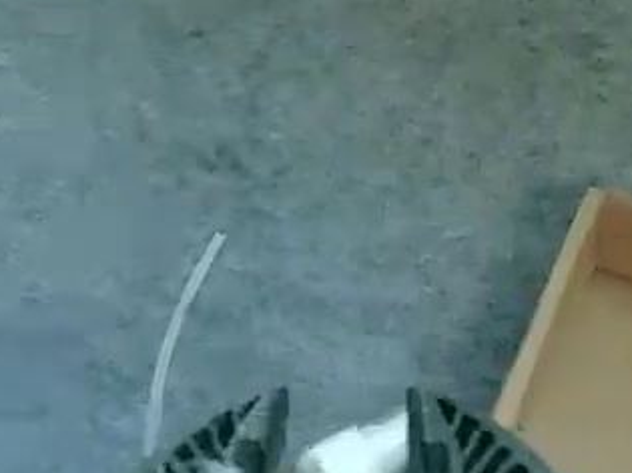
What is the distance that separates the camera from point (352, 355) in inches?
12.10

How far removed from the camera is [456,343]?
0.31 meters

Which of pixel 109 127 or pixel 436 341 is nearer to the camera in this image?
pixel 436 341

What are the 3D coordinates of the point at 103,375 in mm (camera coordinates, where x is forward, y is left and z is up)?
(311, 71, -47)

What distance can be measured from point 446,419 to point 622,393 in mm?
192

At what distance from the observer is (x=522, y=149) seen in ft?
1.16

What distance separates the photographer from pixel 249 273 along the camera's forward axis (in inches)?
12.98

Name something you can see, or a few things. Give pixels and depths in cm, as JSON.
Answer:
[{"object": "thin white tube", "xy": [173, 327], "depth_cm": 31.9}]

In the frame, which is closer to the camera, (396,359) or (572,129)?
(396,359)

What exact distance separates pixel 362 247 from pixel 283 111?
7.6 centimetres

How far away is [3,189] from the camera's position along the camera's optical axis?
14.20 inches

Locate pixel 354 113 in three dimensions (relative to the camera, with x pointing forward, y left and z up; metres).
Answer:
(0.371, -0.016, 0.051)

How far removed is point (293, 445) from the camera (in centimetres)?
29.1

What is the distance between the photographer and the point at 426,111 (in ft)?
1.21

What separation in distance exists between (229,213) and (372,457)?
12.1cm

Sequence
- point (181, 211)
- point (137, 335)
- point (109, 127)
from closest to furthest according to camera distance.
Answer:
point (137, 335), point (181, 211), point (109, 127)

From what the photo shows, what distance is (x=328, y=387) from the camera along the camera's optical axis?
302 mm
